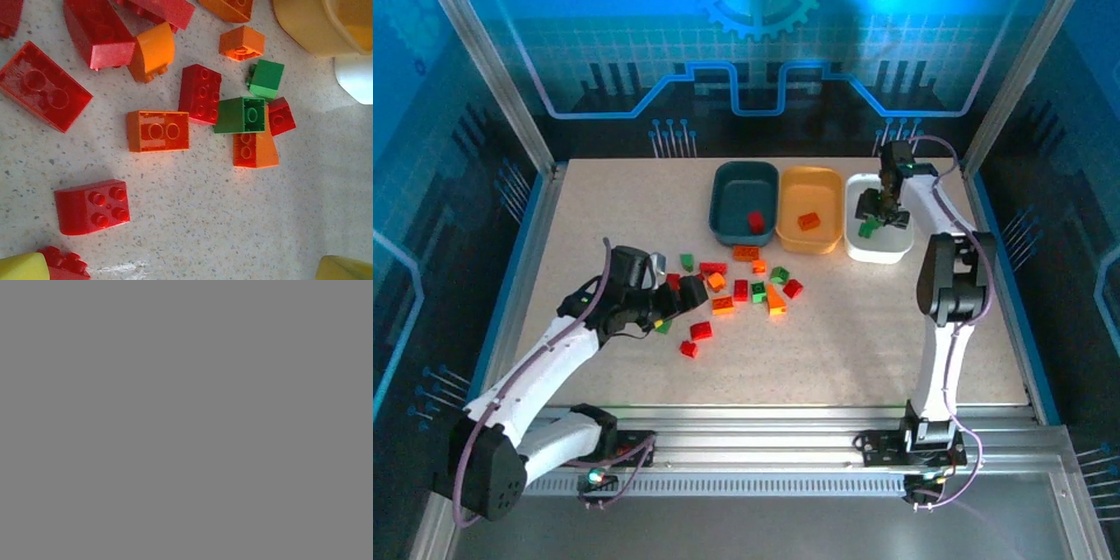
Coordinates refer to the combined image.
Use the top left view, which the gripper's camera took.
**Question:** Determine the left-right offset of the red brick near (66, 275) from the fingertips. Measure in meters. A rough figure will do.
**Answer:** 0.07 m to the left

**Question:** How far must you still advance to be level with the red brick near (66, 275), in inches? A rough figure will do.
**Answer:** about 2 in

